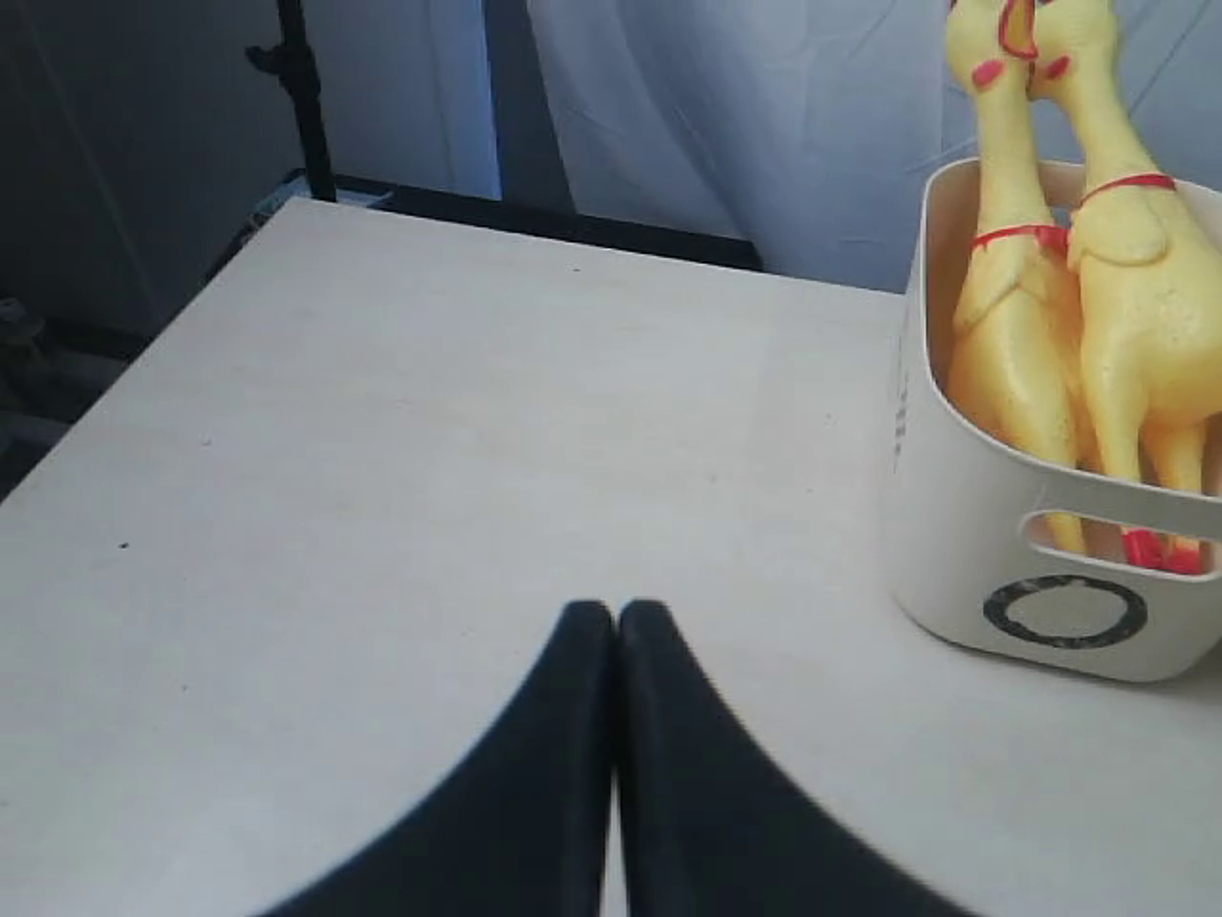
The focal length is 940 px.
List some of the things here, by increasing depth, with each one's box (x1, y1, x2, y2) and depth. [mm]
1. white plastic bin: [882, 160, 1222, 682]; 415 mm
2. yellow rubber chicken: [1031, 0, 1222, 575]; 445 mm
3. yellow rubber chicken: [947, 0, 1092, 554]; 474 mm
4. black metal stand: [246, 0, 336, 203]; 771 mm

